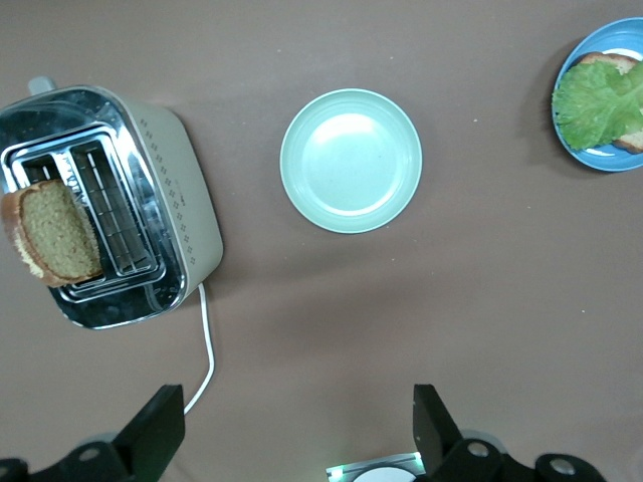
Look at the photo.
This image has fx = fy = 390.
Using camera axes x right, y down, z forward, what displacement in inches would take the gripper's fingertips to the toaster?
(-7.6, -6.1, 8.8)
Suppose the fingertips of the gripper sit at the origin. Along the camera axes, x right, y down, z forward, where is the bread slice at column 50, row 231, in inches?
(-10.3, -3.0, 8.6)
